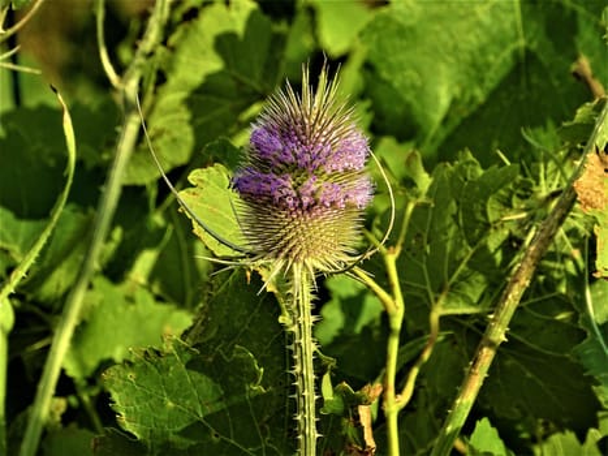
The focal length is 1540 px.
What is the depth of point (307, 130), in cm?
52.2
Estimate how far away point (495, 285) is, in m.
0.676
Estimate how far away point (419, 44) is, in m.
0.846
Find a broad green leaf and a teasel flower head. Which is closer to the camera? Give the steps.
Broad green leaf: at (458, 237), depth ≈ 68.5 cm
Teasel flower head: at (305, 181), depth ≈ 52.0 cm
Comparison: 52.0 < 68.5
Closer to the camera: teasel flower head
